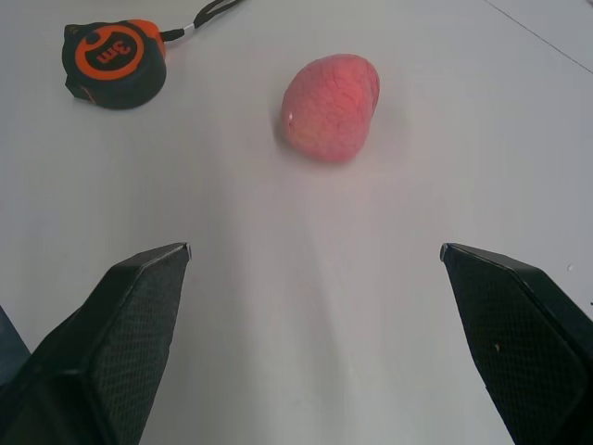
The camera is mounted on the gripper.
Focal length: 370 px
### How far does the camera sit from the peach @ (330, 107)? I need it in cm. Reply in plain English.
By my estimate, the peach @ (330, 107) is 20.1 cm from the camera.

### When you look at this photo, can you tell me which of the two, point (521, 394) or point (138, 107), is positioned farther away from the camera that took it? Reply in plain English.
Of the pair point (521, 394) and point (138, 107), the one farther out is point (138, 107).

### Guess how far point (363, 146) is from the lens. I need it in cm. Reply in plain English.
The z-distance from the camera to point (363, 146) is 24.2 cm.

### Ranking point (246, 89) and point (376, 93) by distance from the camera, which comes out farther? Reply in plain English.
Between point (246, 89) and point (376, 93), the greater distance from the camera belongs to point (246, 89).

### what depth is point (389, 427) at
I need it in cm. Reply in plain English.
The picture puts point (389, 427) at a depth of 18.2 cm.

